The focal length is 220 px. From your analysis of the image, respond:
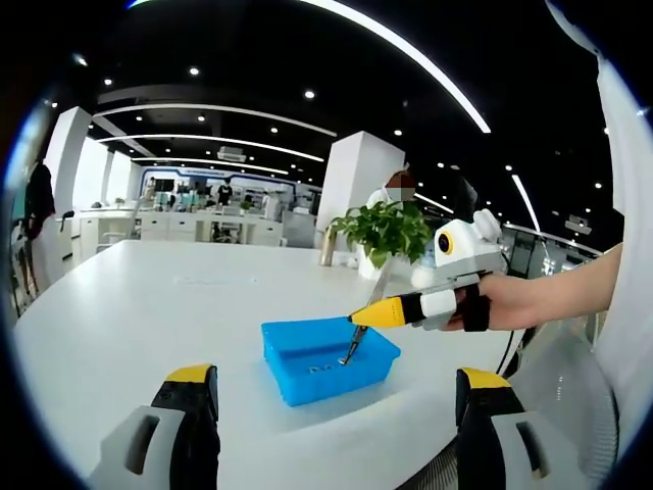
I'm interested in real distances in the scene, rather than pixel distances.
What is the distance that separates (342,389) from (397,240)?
0.599 metres

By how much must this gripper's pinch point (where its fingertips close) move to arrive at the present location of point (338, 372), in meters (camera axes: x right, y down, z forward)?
(-0.005, 0.063, 0.110)

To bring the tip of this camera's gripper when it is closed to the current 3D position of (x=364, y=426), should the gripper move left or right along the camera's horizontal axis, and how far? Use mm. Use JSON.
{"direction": "right", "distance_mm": 25}

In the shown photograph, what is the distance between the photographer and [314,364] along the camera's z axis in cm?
29.6

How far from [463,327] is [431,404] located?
123mm

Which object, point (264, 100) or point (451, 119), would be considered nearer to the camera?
point (451, 119)

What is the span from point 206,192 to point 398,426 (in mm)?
5460

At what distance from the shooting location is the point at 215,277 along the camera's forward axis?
0.551m

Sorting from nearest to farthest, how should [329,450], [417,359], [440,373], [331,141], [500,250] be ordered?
1. [329,450]
2. [500,250]
3. [440,373]
4. [417,359]
5. [331,141]

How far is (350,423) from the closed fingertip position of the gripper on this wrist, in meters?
0.151

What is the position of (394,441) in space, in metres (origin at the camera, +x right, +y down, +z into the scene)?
(0.061, 0.197, 0.176)

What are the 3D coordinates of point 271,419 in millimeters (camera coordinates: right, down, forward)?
(-75, 170, 186)

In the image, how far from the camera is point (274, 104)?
2.446m

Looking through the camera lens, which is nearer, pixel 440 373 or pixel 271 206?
pixel 440 373

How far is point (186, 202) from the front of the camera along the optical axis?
152.47 inches

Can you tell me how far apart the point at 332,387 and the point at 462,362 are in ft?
0.930

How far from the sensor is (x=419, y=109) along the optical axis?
80.24 inches

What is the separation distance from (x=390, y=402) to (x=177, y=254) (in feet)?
2.792

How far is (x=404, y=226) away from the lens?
74.3cm

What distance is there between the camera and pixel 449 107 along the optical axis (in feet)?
5.866

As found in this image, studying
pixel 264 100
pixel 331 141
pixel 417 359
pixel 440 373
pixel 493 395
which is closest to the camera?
pixel 493 395

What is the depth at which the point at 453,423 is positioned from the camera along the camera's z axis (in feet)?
0.652

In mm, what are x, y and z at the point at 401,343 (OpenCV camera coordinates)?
(125, 157, 404)

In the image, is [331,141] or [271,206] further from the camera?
[331,141]

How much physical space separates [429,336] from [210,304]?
49.2cm

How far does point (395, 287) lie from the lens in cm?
80.1

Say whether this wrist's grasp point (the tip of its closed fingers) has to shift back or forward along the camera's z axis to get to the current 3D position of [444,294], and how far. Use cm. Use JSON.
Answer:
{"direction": "forward", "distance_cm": 6.5}
